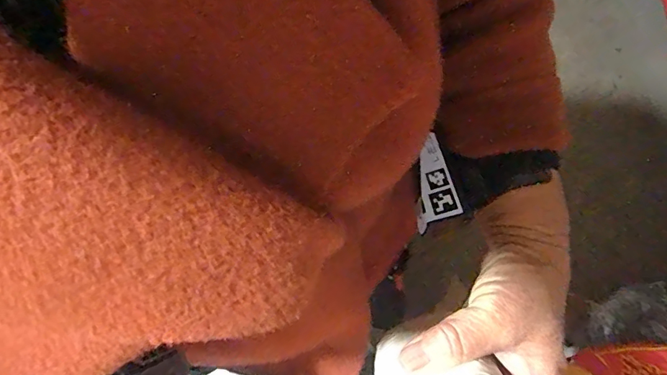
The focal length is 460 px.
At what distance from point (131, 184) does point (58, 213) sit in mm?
19

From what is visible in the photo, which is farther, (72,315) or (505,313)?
(505,313)

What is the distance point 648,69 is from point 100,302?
1835 mm

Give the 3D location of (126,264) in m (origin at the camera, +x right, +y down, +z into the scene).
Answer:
(-0.058, 0.021, 0.140)

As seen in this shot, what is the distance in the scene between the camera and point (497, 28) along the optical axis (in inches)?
10.51

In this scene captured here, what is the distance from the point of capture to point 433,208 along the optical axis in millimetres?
281

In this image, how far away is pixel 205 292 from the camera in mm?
154

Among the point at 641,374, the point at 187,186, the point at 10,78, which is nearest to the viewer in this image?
the point at 10,78

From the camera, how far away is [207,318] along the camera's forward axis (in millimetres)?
158

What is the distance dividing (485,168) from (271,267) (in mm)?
174

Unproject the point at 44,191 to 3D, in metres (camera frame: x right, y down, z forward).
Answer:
(-0.070, 0.000, 0.121)

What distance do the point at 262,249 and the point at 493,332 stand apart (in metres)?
0.14

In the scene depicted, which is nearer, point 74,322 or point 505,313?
point 74,322

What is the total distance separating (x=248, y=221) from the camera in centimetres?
14.7

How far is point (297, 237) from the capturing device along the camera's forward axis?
0.16 m

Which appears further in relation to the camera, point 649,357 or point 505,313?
point 649,357

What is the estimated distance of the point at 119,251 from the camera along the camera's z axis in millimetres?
136

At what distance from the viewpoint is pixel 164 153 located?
0.13 m

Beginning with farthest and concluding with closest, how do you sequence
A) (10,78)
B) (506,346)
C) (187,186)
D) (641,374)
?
1. (641,374)
2. (506,346)
3. (187,186)
4. (10,78)

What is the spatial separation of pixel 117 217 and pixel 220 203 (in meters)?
0.03

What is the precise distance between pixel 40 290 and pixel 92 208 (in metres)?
0.03

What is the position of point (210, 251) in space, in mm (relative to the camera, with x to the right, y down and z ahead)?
(-37, 19, 146)

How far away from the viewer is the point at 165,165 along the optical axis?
5.05 inches
